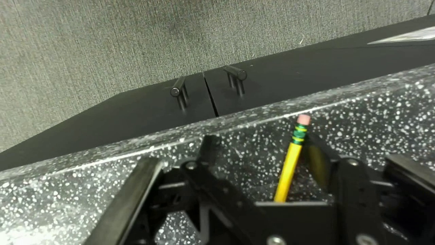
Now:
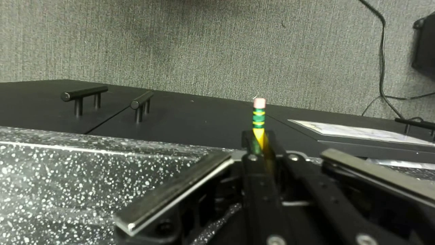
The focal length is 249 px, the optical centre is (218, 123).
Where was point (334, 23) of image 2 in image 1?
out of view
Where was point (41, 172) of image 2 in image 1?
[232, 156]
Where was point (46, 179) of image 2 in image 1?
[239, 163]
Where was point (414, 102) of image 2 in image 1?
out of view
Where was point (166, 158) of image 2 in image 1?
[353, 101]
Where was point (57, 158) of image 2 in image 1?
[244, 138]
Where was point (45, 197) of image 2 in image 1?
[242, 180]
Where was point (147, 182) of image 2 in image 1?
[339, 133]
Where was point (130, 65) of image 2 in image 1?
[169, 58]
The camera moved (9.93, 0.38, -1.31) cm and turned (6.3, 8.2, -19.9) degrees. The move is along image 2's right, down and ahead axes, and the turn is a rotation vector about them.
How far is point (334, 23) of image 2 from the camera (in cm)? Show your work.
Same point in image 1: out of view, so can't triangulate
Depth by eye ≈ 107.9 cm
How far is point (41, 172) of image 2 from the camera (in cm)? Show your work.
Same point in image 1: (232, 156)
Lens distortion: small
Without the rotation = (232, 156) rotated by (-6.3, -8.2, 19.9) degrees = (180, 181)
Shift in x = 180 − 41 = 139 px
Pixels from centre = 180 − 218 = -38 px
Depth = (focal length × move right − pixels from centre × move ahead) ÷ shift = (249 × 9.93 − (-38) × (-1.31)) ÷ 139 = (2472.57 − 49.78) ÷ 139 = 2422.79 ÷ 139 = 17.4 cm
